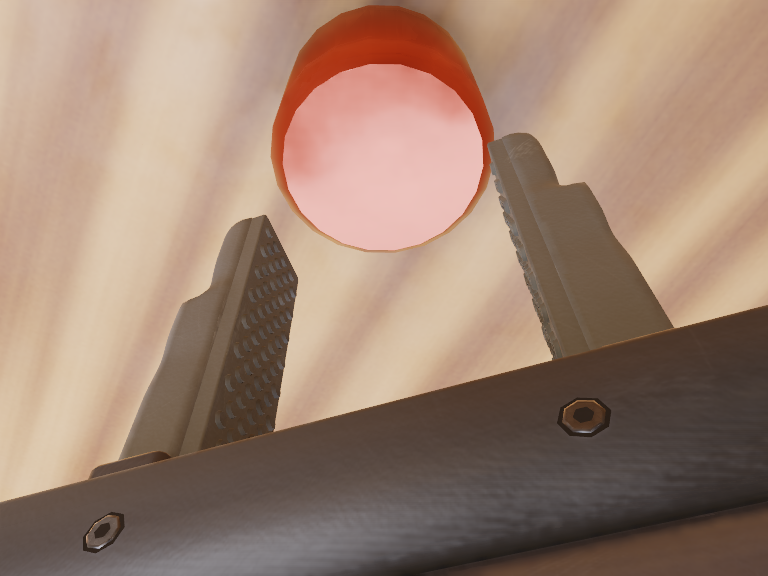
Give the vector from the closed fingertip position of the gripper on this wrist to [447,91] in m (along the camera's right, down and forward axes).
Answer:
(0.016, -0.034, 0.018)

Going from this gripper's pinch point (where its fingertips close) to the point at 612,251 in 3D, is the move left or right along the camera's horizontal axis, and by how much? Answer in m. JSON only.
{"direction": "right", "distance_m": 0.034}

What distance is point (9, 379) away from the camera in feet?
0.964

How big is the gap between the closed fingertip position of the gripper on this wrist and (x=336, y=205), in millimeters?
40

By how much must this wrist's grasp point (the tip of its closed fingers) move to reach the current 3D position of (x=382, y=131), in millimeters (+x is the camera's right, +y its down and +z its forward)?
(-1, -25, 24)

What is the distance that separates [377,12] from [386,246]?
71 mm

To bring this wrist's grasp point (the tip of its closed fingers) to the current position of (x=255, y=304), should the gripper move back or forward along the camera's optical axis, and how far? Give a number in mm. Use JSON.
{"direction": "back", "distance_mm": 23}

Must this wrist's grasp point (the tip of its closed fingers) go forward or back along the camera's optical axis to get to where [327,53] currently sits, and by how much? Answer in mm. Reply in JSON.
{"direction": "forward", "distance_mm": 20}

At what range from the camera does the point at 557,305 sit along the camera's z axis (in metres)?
0.094

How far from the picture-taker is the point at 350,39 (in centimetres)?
17.8

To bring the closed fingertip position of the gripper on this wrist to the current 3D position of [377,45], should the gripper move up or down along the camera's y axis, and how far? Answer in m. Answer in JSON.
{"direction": "up", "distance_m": 0.045}

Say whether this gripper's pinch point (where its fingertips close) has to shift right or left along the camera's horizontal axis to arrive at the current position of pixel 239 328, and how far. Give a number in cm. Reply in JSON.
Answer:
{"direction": "left", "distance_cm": 2.7}

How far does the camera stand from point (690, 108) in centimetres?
22.8

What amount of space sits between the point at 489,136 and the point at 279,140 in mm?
58

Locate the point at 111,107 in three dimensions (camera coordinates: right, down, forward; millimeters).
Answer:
(-93, -61, 225)

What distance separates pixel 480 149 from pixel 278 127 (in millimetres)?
56

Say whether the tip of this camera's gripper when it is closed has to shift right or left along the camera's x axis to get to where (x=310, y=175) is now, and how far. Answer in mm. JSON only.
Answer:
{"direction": "left", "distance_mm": 21}

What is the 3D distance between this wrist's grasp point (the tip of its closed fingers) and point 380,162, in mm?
34

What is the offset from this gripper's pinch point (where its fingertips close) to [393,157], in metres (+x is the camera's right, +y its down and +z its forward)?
(0.002, -0.019, 0.028)

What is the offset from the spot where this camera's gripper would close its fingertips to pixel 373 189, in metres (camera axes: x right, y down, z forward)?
(-0.004, -0.011, 0.034)
